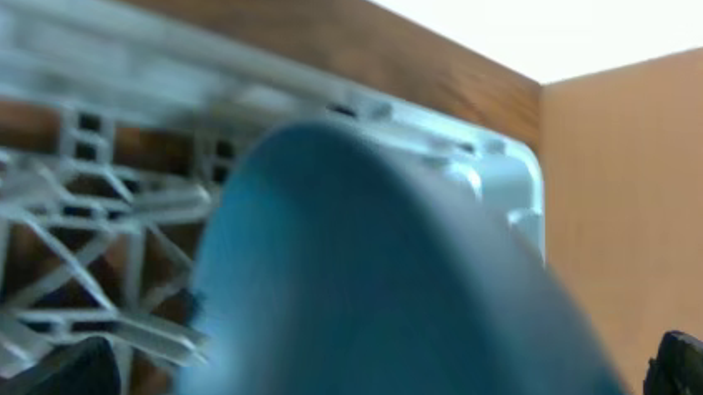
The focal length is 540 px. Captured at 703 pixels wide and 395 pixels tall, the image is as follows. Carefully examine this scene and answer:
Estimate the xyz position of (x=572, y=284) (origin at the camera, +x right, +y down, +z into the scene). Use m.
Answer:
(0.203, 0.080, 0.488)

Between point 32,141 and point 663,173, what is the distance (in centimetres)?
44.9

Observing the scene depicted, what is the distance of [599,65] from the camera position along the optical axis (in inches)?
19.17

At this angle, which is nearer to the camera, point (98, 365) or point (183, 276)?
point (98, 365)

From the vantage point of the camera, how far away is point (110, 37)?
0.181 metres

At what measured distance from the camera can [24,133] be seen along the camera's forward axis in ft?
0.776

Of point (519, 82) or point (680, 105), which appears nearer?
point (680, 105)

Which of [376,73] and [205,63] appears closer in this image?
[205,63]

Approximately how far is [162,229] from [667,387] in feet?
0.776

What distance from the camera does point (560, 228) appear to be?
0.506 m

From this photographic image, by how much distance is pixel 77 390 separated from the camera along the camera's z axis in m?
0.087

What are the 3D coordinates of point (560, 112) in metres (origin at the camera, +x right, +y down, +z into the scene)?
(0.209, -0.085, 0.527)

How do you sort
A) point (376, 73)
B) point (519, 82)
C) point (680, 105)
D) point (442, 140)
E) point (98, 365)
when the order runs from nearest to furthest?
1. point (98, 365)
2. point (442, 140)
3. point (376, 73)
4. point (680, 105)
5. point (519, 82)

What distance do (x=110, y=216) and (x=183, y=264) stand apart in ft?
0.140

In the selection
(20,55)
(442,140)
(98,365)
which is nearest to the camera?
(98,365)

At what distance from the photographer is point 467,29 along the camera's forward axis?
0.432 meters

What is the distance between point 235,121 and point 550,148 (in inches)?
14.43

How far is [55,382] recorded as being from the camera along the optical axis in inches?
3.18

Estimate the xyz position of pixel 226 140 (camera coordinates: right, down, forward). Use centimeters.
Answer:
(-6.5, -3.0, 28.8)

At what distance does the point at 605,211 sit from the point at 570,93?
12.5 cm

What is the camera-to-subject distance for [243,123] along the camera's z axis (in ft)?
0.894

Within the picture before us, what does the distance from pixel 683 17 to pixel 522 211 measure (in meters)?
0.207

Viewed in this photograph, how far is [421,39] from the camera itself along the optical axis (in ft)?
1.397
